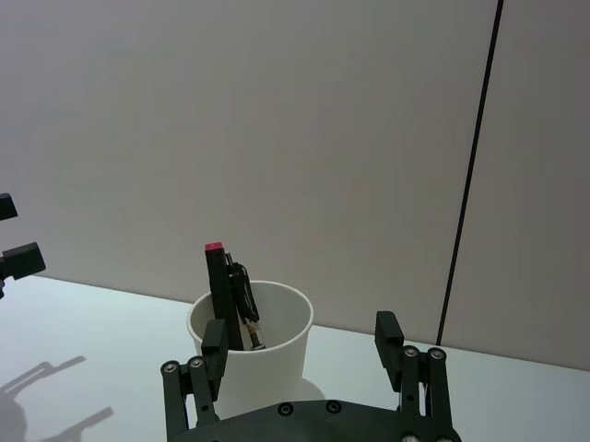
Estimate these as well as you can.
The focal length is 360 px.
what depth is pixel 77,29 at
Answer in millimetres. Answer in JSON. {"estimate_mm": 393}
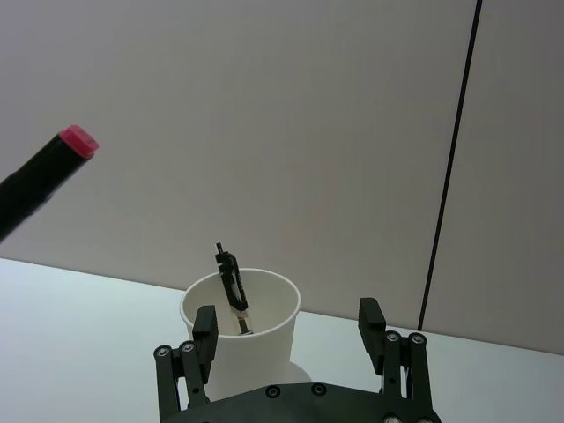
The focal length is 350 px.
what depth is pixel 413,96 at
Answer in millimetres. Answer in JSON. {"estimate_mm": 326}
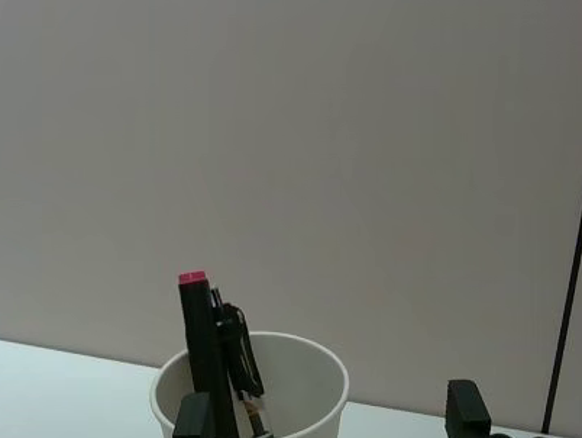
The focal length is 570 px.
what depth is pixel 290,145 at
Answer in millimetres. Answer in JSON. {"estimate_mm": 389}
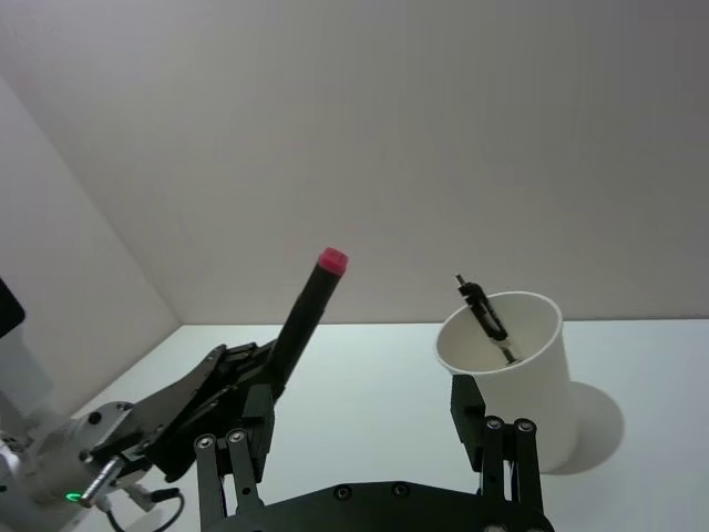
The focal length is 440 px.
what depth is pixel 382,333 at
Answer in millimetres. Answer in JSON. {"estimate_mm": 596}
